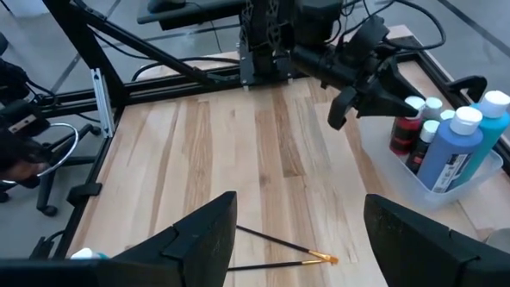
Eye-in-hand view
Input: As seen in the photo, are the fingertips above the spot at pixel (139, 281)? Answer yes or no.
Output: Yes.
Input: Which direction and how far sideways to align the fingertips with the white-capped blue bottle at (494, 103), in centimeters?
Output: Just about 25.8 cm to the right.
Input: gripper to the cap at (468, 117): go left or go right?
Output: Confirmed: right.
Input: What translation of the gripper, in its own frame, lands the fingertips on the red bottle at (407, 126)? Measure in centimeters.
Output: The gripper should go 18.6 cm to the right, 4.8 cm down and 30.9 cm forward.
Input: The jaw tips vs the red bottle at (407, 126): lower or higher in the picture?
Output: The jaw tips are lower in the picture.
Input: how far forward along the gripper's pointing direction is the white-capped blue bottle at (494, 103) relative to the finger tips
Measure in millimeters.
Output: 244 mm in the pointing direction.
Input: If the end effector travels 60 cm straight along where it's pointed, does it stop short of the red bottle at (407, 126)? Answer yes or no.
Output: no
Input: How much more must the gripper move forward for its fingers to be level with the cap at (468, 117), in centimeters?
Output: Approximately 21.7 cm.
